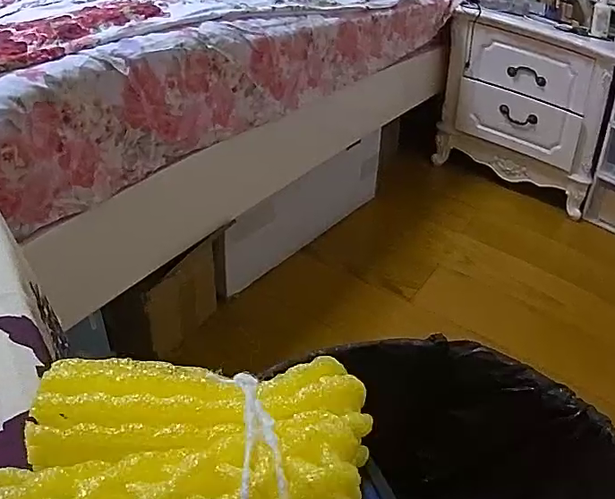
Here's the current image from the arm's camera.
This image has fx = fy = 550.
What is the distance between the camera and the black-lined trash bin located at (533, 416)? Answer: 0.285 metres
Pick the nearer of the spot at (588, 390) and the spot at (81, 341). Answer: the spot at (81, 341)
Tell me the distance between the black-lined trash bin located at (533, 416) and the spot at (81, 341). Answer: 0.717 metres
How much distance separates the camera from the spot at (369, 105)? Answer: 1.327 metres
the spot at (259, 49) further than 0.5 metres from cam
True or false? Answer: true
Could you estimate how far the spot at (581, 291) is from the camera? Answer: 1.338 metres
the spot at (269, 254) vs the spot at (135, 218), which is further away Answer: the spot at (269, 254)
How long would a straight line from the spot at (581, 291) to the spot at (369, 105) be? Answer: 0.722 metres
